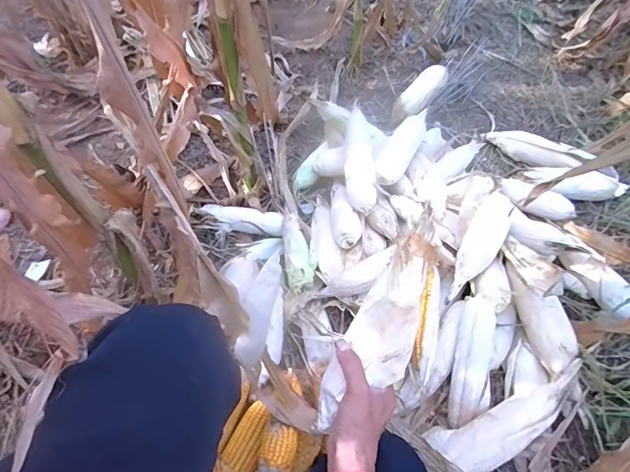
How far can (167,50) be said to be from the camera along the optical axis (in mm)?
547

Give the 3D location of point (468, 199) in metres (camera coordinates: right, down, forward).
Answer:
(0.307, -0.073, 0.808)

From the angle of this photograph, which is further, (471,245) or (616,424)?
(471,245)

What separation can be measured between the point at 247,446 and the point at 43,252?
1.929ft

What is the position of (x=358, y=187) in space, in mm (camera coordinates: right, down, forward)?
(91, -101, 841)

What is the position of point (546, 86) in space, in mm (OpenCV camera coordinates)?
(663, -428, 1158)

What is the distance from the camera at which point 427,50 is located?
48.29 inches

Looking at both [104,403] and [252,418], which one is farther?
[252,418]

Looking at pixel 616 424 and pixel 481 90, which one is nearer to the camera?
pixel 616 424

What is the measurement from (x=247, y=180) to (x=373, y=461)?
26.60 inches

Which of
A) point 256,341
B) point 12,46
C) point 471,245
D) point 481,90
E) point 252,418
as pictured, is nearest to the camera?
point 256,341

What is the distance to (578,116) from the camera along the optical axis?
41.65 inches

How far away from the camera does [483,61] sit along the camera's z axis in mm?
1231

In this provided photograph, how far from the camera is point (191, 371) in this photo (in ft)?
1.21

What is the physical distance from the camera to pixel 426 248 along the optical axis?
0.49 meters

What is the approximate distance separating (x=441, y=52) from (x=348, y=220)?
2.340 ft

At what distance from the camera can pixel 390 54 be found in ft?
4.14

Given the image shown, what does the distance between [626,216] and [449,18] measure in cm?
81.0

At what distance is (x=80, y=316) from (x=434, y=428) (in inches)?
21.58

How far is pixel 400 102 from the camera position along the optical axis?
1056mm

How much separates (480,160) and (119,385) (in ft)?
3.06

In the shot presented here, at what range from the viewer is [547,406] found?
23.64 inches

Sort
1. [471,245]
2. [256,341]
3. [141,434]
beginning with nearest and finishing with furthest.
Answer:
[141,434] < [256,341] < [471,245]
